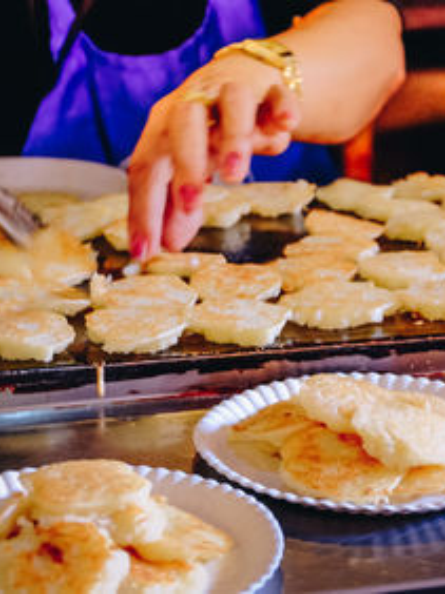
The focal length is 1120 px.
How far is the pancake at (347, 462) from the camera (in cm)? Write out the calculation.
Opposite edges: (279, 449), (398, 485)
True size ≈ 19.0 cm
Apparent size = √((398 − 279)² + (485 − 449)²) = 124 px
Depth = focal length × true size ÷ apparent size = 1120 × 19.0 ÷ 124 = 171.6 cm
